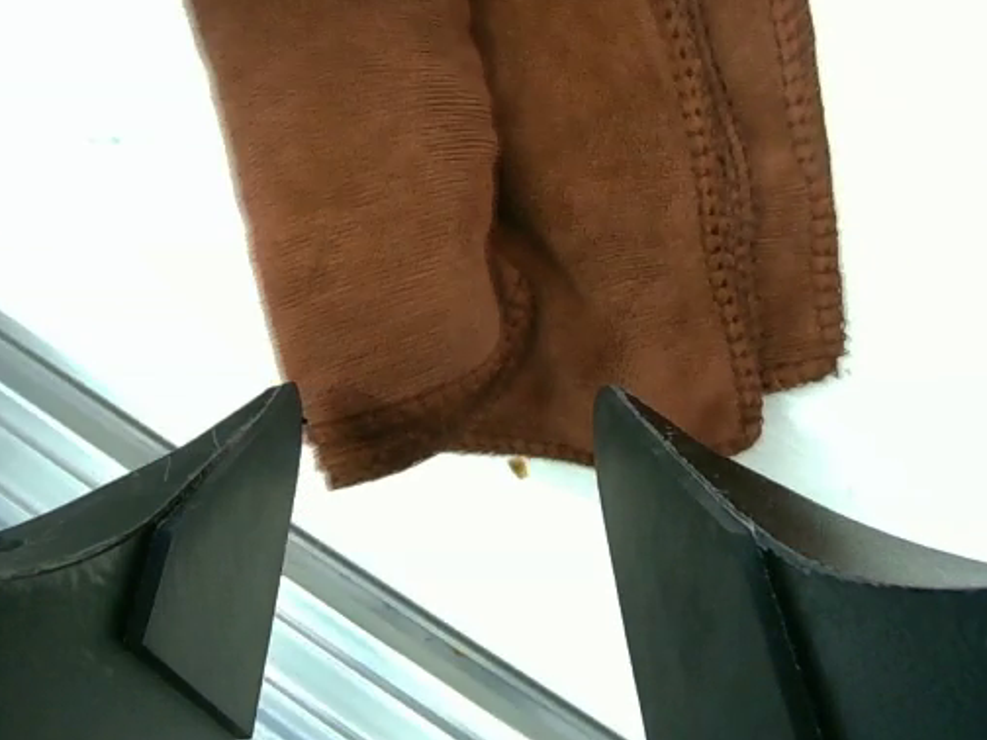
Q1. From the jaws, how far left or right is the rust-brown towel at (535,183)?
1) right: 2 centimeters 2) left: 2 centimeters
A1. 1) right: 2 centimeters

Q2. how far ahead along the gripper direction is the rust-brown towel
1) 1 centimeter 2) 3 centimeters 3) 6 centimeters
A2. 3) 6 centimeters

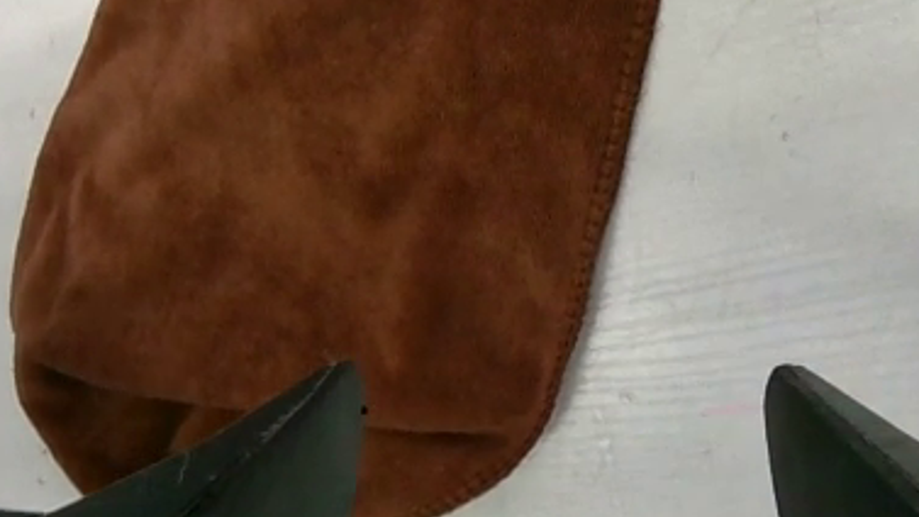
Q3. From the jaws, how far left or right is the rust-brown towel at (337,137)?
1) left: 7 centimeters 2) right: 7 centimeters
A3. 1) left: 7 centimeters

Q4. how far ahead along the gripper direction is the rust-brown towel
1) 8 centimeters 2) 12 centimeters
A4. 2) 12 centimeters

